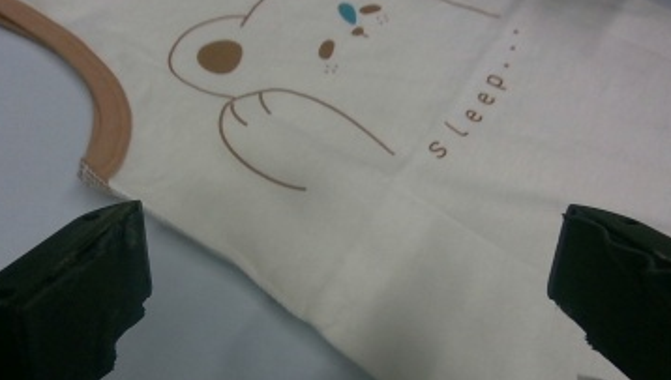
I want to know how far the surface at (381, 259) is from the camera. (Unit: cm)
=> 14.5
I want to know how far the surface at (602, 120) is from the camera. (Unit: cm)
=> 19.6
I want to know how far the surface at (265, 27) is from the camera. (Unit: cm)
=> 20.4
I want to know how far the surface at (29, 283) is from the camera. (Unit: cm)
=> 5.4
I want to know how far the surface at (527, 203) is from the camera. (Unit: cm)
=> 16.5
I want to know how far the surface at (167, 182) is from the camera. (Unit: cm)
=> 15.1
